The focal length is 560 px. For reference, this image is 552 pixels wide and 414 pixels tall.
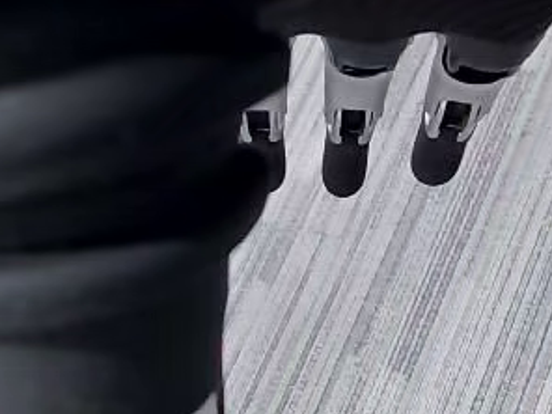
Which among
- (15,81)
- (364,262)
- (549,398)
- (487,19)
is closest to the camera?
(15,81)

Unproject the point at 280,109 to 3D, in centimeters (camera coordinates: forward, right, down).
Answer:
(17.7, 0.1, -3.0)

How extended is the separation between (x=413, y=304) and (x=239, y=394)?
0.848 feet

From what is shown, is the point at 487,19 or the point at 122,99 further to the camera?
the point at 487,19

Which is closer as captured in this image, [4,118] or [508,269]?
[4,118]

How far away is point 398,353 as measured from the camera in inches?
27.25

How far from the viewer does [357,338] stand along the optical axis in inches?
28.23

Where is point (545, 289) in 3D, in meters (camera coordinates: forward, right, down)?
(0.671, 0.316, 0.099)

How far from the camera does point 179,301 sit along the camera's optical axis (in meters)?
0.071

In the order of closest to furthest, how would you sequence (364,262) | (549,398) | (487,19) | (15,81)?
(15,81)
(487,19)
(549,398)
(364,262)

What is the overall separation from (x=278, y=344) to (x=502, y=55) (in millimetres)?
673

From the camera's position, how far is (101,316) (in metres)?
0.066

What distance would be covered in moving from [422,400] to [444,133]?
1.838ft

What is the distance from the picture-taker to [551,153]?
0.740m

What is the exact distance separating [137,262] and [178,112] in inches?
0.72

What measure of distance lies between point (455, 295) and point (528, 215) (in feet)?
0.442

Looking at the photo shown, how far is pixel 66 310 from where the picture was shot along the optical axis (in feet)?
0.210

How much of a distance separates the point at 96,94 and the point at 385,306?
69.7 centimetres

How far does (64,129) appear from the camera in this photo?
5.9cm

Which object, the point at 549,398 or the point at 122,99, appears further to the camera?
the point at 549,398

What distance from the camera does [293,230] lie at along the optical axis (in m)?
0.829

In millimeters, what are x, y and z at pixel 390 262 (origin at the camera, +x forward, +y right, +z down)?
(749, 151, 74)

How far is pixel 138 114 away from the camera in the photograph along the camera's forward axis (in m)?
0.062
